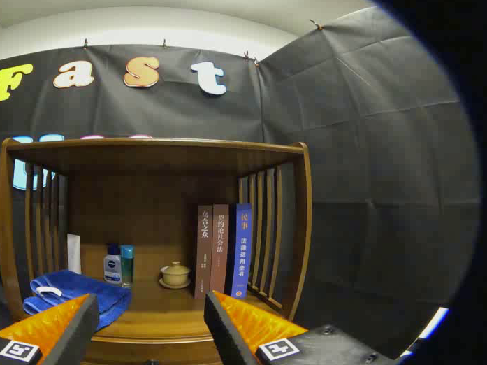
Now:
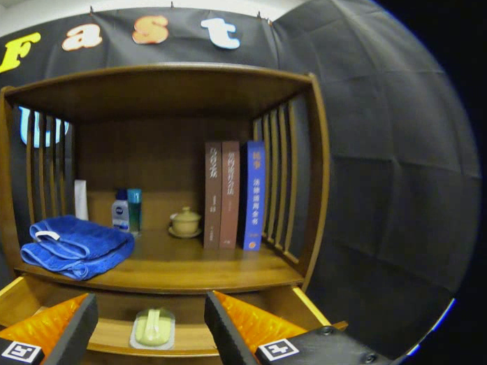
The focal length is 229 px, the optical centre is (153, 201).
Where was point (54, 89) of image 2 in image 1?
[55, 149]
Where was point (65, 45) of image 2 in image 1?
[56, 82]
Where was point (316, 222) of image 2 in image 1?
[298, 277]
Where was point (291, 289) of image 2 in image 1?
hidden
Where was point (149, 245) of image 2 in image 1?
[142, 296]
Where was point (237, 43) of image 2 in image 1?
[224, 88]
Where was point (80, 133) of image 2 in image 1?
[72, 184]
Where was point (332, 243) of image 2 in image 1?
[309, 281]
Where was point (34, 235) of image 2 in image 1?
[36, 290]
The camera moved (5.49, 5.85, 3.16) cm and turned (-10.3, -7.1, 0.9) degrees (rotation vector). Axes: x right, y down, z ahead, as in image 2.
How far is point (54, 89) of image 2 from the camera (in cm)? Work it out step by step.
Match in image 1: (55, 149)
Lens distortion: too large to triangulate
Depth: about 32.9 cm
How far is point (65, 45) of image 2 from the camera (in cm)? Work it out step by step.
Match in image 1: (56, 82)
Lens distortion: too large to triangulate
Depth: about 89.6 cm
